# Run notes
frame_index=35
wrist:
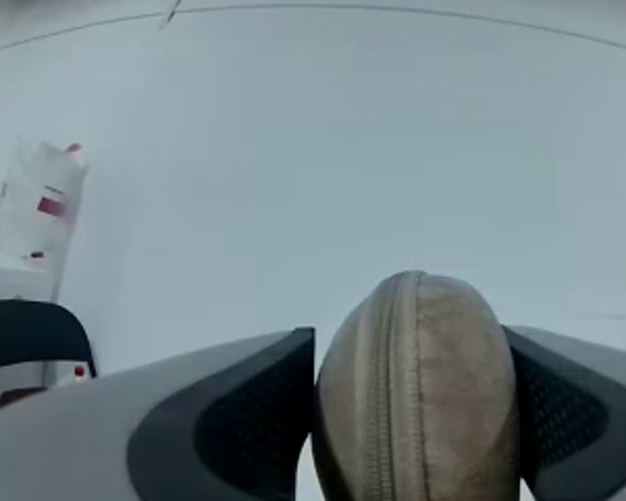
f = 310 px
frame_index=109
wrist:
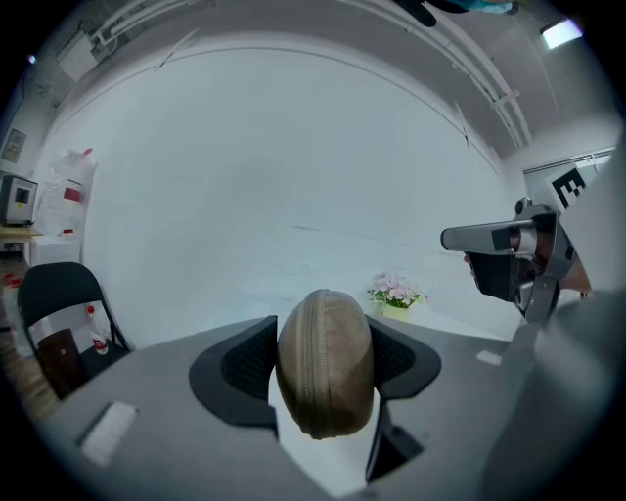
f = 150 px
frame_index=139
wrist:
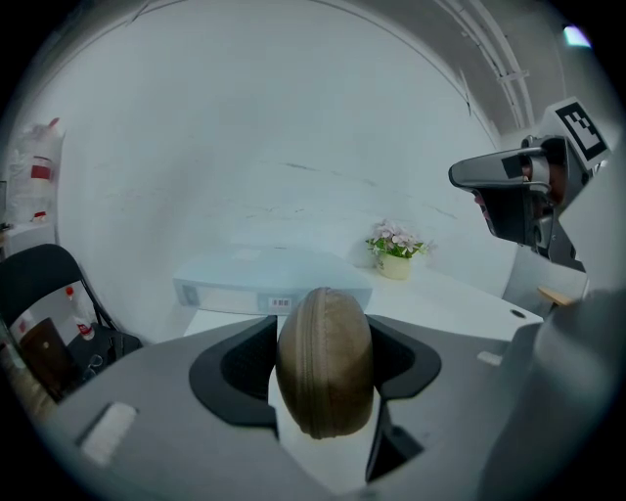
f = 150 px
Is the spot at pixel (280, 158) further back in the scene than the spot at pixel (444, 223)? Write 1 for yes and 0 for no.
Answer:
0
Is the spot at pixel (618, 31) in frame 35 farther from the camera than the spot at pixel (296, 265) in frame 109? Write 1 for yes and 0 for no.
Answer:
1
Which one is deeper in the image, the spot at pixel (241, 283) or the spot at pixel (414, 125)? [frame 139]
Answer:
spot at pixel (414, 125)
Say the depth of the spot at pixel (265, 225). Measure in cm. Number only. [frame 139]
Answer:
40.9
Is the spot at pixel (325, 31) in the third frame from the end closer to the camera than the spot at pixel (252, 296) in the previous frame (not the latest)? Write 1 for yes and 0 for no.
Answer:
0
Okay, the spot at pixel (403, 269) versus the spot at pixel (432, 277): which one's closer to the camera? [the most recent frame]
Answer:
spot at pixel (403, 269)
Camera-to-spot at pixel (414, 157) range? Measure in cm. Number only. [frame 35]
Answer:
87.1
